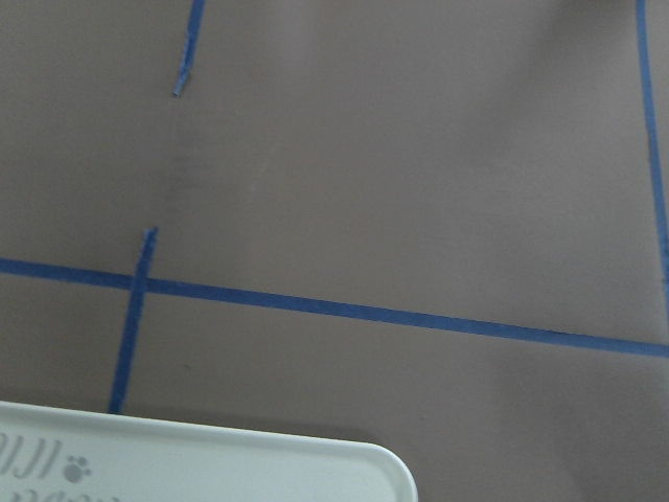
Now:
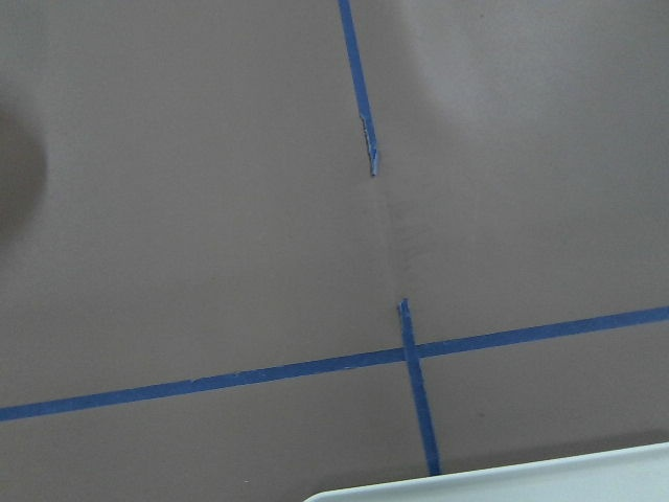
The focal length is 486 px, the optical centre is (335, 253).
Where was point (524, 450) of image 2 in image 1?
[215, 413]
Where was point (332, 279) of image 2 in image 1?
[86, 185]
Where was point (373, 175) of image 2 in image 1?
[174, 94]
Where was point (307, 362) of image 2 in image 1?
[23, 262]
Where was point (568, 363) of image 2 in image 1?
[295, 339]
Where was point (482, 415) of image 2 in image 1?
[186, 367]
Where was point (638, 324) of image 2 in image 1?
[379, 321]
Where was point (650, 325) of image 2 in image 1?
[391, 326]
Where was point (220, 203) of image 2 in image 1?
out of view
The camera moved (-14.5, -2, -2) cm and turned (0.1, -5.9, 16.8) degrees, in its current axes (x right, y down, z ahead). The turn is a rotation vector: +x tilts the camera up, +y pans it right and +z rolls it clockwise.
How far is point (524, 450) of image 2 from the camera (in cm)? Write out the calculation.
Same point in image 1: (215, 413)
Lens distortion: small
Without the rotation = (215, 413) rotated by (-0.1, 5.9, -16.8) degrees = (317, 432)
Shift in x = 317 − 524 = -207 px
Pixels from centre = 317 − 335 = -18 px
Depth = (focal length × move right − pixels from centre × move ahead) / shift = (486 × (-14.5) − (-18) × (-2)) / (-207) = (-7047 − 36) / (-207) = -7083 / (-207) = 34.2 cm
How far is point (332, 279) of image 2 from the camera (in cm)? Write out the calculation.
Same point in image 1: (86, 185)
Lens distortion: small
Without the rotation = (86, 185) rotated by (-0.1, 5.9, -16.8) degrees = (137, 253)
Shift in x = 137 − 332 = -195 px
Pixels from centre = 137 − 335 = -198 px
Depth = (focal length × move right − pixels from centre × move ahead) / shift = (486 × (-14.5) − (-198) × (-2)) / (-195) = (-7047 − 396) / (-195) = -7443 / (-195) = 38.2 cm
